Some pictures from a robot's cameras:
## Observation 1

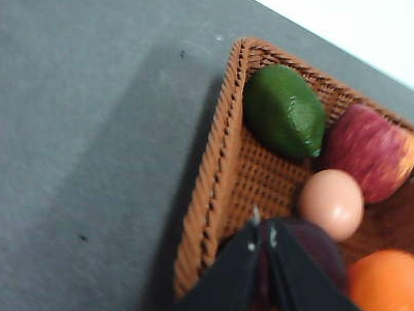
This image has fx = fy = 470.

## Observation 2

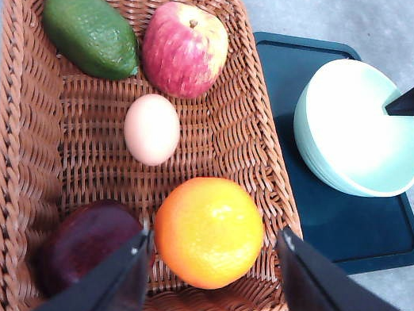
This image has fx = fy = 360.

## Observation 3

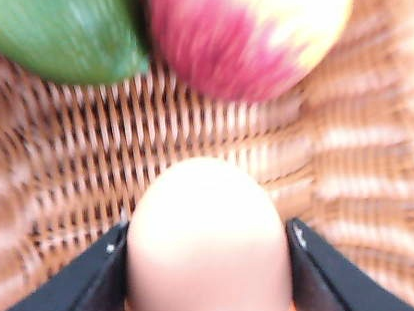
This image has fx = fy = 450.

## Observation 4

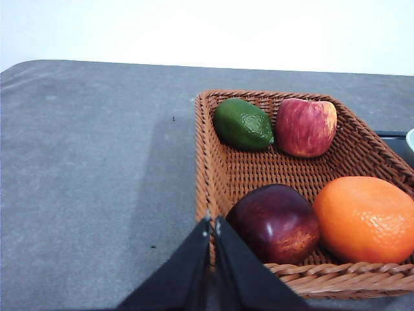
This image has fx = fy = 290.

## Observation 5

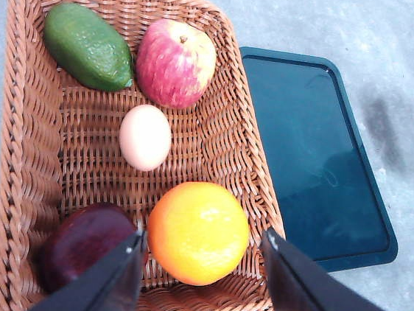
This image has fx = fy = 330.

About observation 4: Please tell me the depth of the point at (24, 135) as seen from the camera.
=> 393 millimeters.
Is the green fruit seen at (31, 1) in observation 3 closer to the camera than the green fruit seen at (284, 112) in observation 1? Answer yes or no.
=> Yes.
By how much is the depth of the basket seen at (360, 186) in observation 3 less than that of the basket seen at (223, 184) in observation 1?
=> 41 millimeters.
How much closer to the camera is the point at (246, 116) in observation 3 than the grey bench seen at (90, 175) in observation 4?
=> 122 millimeters.
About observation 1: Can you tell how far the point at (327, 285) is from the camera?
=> 91 millimeters.
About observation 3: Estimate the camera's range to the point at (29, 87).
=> 200 millimeters.
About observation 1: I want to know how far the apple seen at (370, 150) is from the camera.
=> 339 millimeters.
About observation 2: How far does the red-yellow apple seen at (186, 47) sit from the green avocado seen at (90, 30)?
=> 72 millimeters.
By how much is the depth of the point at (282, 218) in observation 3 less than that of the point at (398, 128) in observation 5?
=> 255 millimeters.
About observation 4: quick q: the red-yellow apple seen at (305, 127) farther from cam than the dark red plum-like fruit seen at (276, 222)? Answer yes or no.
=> Yes.
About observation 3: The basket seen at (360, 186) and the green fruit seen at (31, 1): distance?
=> 145 millimeters.
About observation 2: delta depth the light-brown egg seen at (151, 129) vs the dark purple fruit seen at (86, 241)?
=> 63 millimeters.
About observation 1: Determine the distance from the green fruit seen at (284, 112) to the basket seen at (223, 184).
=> 137 millimeters.
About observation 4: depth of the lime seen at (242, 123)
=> 348 millimeters.
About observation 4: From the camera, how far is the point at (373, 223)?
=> 204 millimeters.
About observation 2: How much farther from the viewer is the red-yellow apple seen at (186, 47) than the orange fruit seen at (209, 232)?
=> 42 millimeters.
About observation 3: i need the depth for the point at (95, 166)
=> 206 millimeters.
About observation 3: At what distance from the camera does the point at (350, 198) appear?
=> 199 millimeters.
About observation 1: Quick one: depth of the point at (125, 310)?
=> 240 millimeters.
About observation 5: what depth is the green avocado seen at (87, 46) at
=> 274 millimeters.
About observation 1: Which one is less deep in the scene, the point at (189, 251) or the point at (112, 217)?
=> The point at (189, 251).
